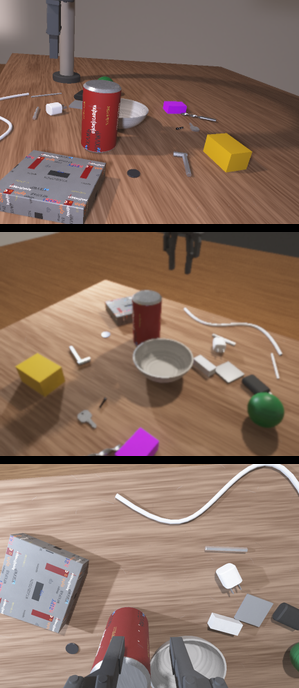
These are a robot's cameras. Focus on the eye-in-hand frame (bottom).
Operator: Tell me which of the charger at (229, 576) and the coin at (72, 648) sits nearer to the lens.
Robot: Should be the charger.
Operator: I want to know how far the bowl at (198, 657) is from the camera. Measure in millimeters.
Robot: Depth: 336mm.
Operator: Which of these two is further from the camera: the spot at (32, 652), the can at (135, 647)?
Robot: The spot at (32, 652) lies farther out.
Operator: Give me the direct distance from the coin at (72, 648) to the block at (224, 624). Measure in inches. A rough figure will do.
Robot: Approximately 10in.
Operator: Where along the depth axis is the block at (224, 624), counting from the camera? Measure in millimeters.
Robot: It's roughly 305mm from the lens.
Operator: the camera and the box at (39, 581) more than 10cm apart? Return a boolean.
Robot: true
